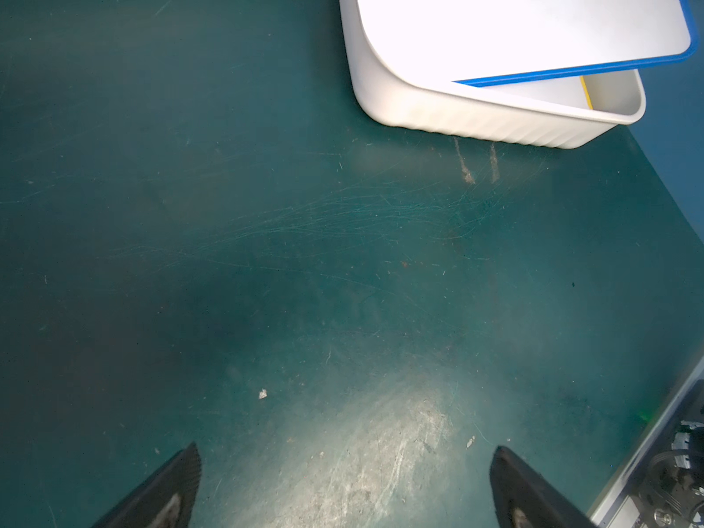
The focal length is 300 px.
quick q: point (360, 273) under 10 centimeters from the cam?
No
